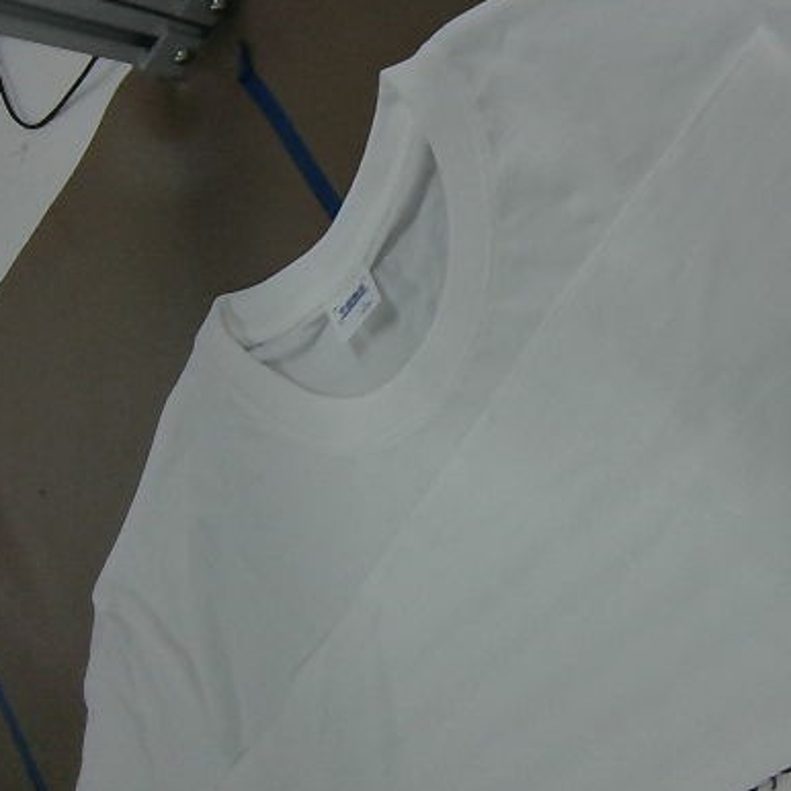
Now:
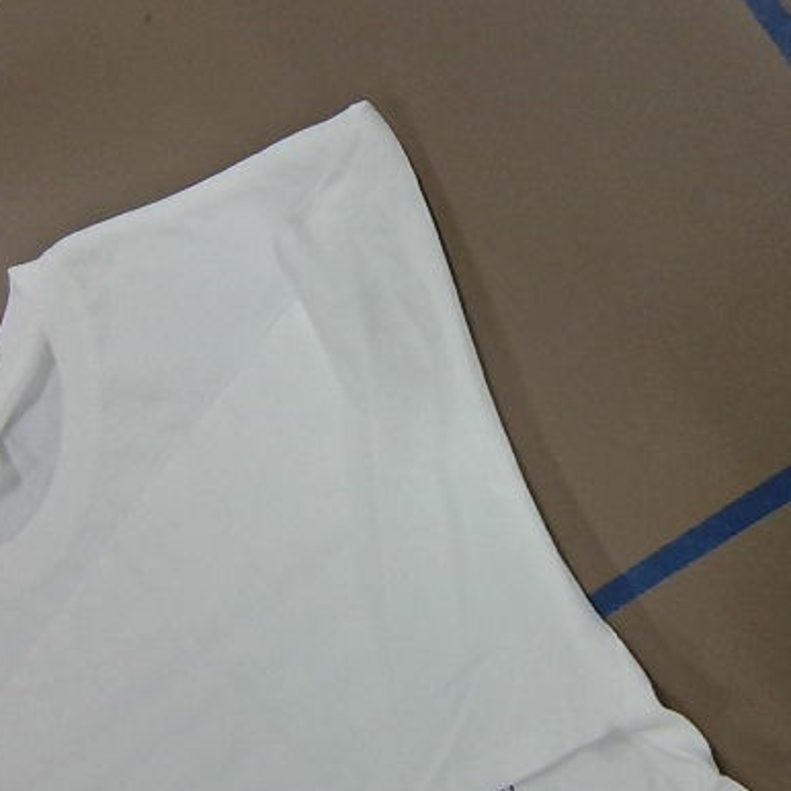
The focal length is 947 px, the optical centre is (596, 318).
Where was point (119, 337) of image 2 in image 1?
[517, 126]
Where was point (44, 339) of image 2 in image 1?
[423, 146]
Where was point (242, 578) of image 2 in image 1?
[698, 376]
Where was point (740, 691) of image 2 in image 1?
out of view
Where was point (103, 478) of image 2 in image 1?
[504, 290]
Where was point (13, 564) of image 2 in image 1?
[393, 407]
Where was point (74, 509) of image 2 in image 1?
[469, 332]
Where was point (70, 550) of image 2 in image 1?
[466, 379]
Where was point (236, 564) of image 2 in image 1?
[689, 360]
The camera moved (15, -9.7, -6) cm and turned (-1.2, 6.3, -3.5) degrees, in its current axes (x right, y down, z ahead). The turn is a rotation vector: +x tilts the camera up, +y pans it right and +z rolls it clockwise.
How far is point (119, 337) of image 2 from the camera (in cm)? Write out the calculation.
Same point in image 1: (517, 126)
Lens distortion: small
With the camera's turn undone = (517, 126) rotated by (1.2, -6.3, 3.5) degrees = (423, 94)
Shift in x = 423 - 119 = 304 px
Pixels from centre = 423 - 596 = -173 px
Depth = (focal length * move right - pixels from centre * move ahead) / shift = (947 * 15 - (-173) * (-6)) / 304 = (14205 - 1038) / 304 = 13167 / 304 = 43.3 cm
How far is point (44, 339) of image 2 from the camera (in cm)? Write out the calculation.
Same point in image 1: (423, 146)
Lens distortion: small
With the camera's turn undone = (423, 146) rotated by (1.2, -6.3, 3.5) degrees = (324, 107)
Shift in x = 324 - 44 = 280 px
Pixels from centre = 324 - 596 = -272 px
Depth = (focal length * move right - pixels from centre * move ahead) / shift = (947 * 15 - (-272) * (-6)) / 280 = (14205 - 1632) / 280 = 12573 / 280 = 44.9 cm
